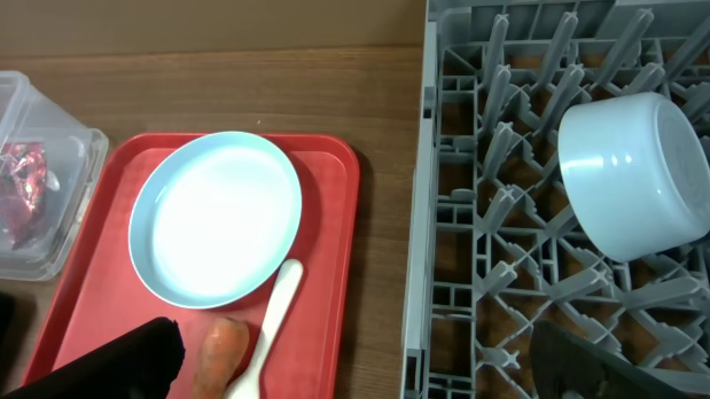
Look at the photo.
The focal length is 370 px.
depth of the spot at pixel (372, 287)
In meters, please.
The depth is 0.336m.
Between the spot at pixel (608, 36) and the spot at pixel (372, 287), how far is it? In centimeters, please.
The distance is about 33.3cm.
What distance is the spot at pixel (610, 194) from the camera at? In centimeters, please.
That's 22.5cm.
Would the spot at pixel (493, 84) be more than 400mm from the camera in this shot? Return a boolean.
False
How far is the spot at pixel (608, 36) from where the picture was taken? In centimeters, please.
That's 36.1cm.
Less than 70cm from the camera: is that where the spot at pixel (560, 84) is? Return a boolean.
True
